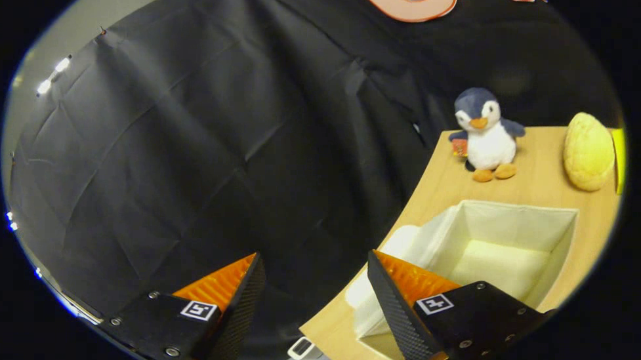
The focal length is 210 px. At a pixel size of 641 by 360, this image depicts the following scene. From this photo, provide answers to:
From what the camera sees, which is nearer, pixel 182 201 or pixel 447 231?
pixel 447 231

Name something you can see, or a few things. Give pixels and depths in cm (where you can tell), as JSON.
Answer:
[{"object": "white fabric storage box", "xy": [550, 221]}, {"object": "wooden table", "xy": [533, 182]}, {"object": "yellow bun-shaped soft toy", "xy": [588, 151]}, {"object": "plush penguin", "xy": [485, 134], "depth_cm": 36.3}]

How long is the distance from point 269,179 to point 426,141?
2.324ft

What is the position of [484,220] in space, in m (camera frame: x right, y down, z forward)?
(0.272, 0.081, 0.276)

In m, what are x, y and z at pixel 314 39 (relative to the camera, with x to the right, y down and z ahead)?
(-0.018, -0.624, 0.665)

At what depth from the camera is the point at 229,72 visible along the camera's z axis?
63.9 cm

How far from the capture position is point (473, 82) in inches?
19.26

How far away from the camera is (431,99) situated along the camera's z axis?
73.3cm

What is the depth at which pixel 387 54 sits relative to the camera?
2.088 ft

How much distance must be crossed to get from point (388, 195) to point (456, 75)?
65.2 centimetres

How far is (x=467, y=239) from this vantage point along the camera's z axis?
304mm

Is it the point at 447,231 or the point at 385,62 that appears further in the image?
the point at 385,62

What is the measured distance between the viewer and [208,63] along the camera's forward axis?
0.602m

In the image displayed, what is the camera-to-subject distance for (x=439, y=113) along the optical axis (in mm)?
765

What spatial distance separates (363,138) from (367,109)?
0.137 meters

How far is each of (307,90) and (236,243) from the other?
0.723m

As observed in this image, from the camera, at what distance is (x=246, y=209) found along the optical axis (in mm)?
741

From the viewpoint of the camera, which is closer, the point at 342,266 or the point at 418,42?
the point at 418,42
